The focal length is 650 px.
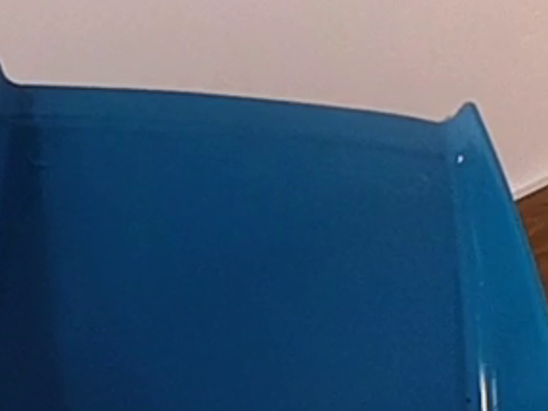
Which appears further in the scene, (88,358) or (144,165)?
(144,165)

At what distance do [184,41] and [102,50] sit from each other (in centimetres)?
11.9

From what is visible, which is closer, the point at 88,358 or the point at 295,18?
the point at 88,358

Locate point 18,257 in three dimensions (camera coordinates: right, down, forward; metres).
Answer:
(-0.053, 0.010, 0.126)

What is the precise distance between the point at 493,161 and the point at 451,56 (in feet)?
1.655

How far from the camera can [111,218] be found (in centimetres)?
13.5

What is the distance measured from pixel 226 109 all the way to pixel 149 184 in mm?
29

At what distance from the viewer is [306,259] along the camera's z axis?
13.8 cm

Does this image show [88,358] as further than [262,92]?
No

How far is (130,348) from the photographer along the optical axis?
120 millimetres

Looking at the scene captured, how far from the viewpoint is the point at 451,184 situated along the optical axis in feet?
0.509

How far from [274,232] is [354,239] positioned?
0.059ft

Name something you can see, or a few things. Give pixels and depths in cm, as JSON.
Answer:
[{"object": "blue plastic dustpan", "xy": [233, 316], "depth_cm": 12.8}]

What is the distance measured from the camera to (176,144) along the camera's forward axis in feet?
0.489

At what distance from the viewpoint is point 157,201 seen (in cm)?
14.0

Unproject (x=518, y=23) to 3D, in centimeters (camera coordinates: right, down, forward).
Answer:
(22.9, -17.2, 56.6)

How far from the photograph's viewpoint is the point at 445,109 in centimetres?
65.8

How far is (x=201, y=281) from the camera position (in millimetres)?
131
